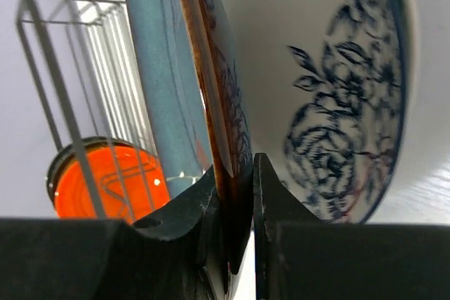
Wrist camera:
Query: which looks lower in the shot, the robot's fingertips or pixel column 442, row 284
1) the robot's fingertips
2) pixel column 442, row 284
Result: 2) pixel column 442, row 284
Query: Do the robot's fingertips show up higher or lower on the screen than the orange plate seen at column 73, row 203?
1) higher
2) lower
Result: 1) higher
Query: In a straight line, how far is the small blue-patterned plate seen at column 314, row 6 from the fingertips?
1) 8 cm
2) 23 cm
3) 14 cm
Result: 1) 8 cm
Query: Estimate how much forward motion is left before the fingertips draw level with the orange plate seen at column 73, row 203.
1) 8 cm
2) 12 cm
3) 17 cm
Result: 2) 12 cm
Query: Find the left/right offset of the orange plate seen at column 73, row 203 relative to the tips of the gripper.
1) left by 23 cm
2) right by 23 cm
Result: 1) left by 23 cm
